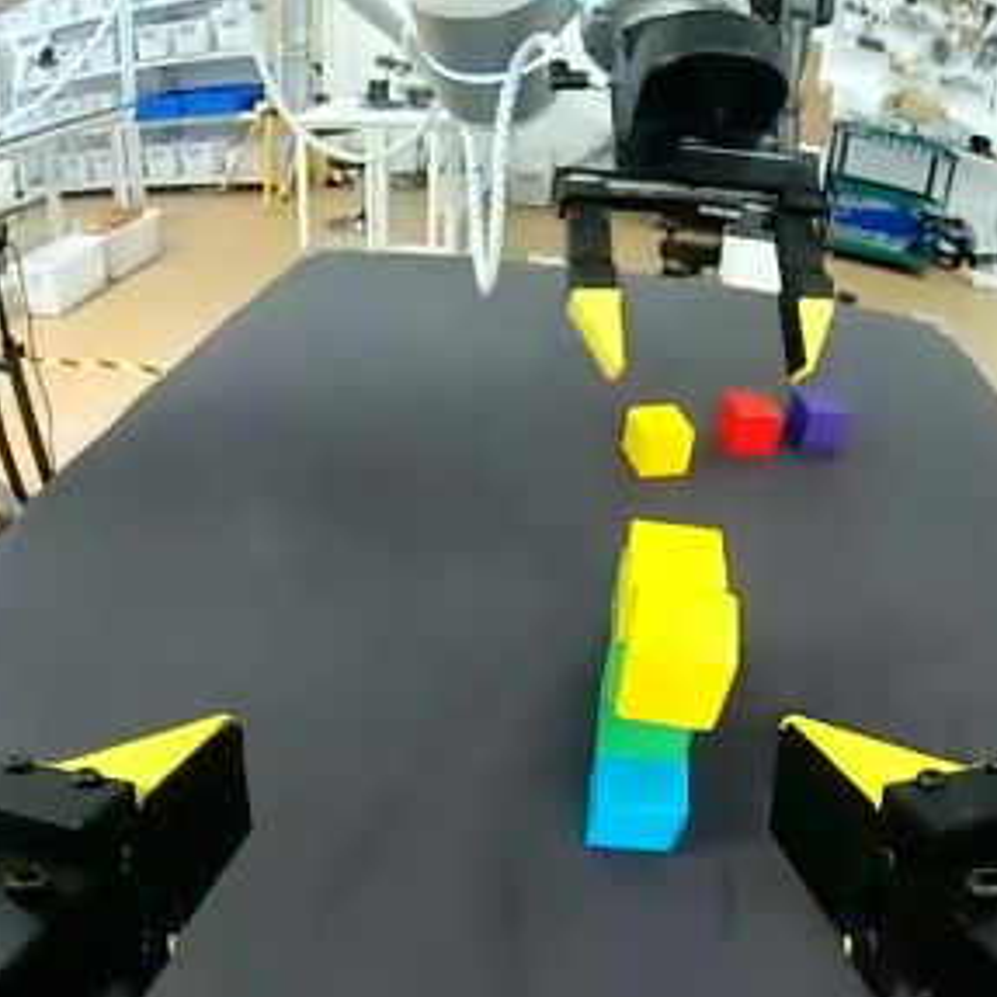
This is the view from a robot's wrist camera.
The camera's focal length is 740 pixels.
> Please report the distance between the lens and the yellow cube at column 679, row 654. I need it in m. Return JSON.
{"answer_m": 0.19}
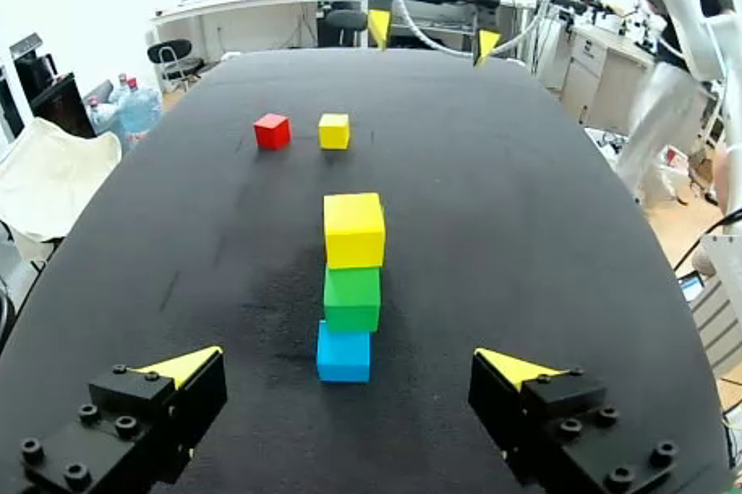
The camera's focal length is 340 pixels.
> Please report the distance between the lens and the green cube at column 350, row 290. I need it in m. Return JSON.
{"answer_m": 0.19}
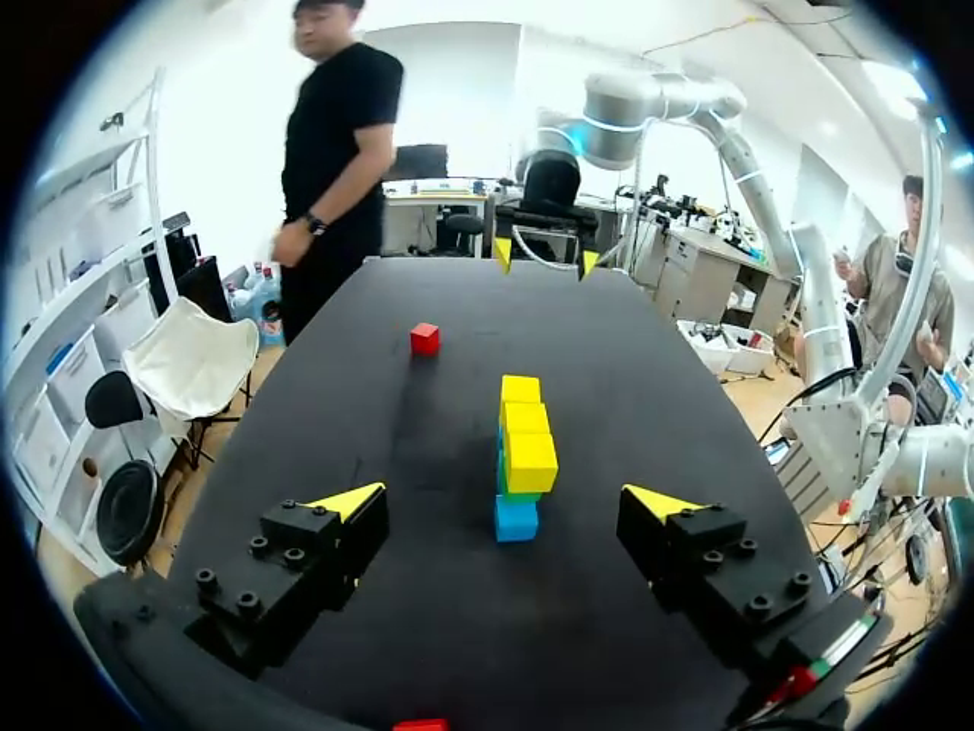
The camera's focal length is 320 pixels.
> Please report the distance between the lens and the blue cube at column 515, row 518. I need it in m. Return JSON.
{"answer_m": 0.23}
